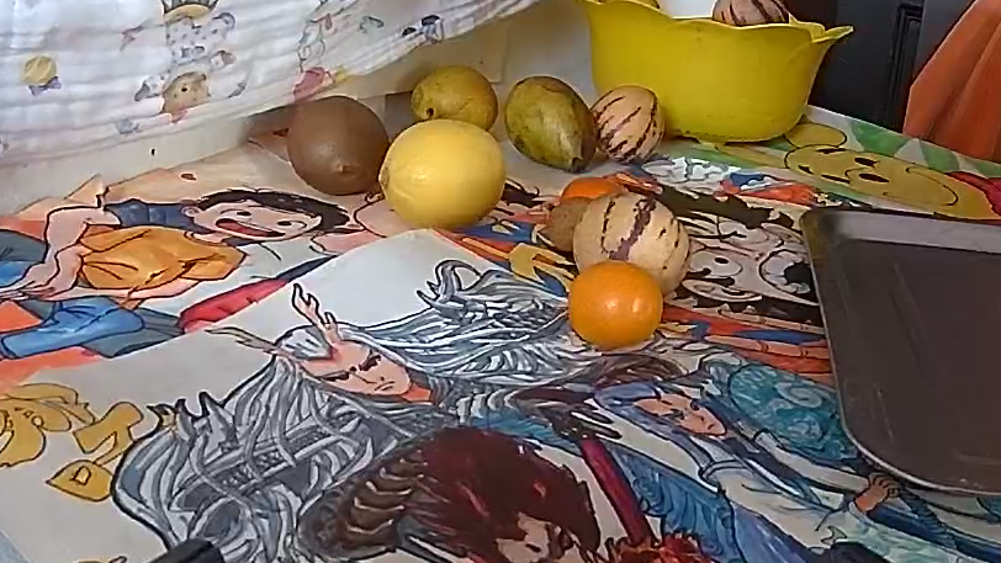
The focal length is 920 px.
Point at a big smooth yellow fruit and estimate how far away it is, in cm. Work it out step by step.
Position in the image: (440, 170)
Edges: (381, 173), (504, 173)
Apparent size = 504 - 381 = 123 px
Real size: about 5.9 cm
Depth = focal length * real size / apparent size = 920 * 5.9 / 123 = 44.1 cm
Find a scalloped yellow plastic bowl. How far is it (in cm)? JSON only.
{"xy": [721, 81], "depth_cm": 61.8}
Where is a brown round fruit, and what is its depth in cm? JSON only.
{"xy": [338, 142], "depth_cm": 46.0}
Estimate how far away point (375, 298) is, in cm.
34.0
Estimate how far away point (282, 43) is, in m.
0.449
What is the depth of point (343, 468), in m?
0.236
